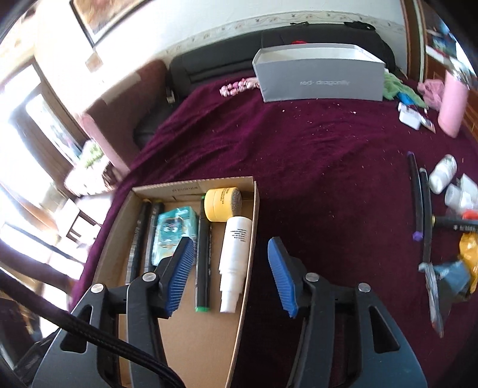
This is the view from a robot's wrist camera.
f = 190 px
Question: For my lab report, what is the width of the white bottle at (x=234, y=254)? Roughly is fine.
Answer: around 27 millimetres

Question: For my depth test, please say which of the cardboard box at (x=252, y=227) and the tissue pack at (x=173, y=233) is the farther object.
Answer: the tissue pack

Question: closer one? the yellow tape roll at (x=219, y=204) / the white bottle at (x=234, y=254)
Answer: the white bottle

